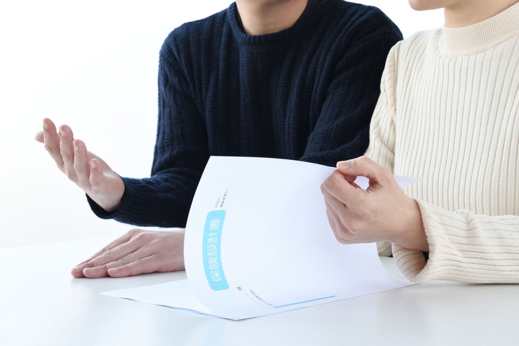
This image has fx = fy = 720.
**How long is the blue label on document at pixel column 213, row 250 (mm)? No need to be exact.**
About 90 mm

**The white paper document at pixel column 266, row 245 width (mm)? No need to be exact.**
About 178 mm

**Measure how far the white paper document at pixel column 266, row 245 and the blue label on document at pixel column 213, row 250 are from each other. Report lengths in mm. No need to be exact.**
About 65 mm

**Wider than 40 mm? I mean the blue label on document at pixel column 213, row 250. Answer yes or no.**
No

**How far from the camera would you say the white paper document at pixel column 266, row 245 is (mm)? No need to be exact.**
About 841 mm

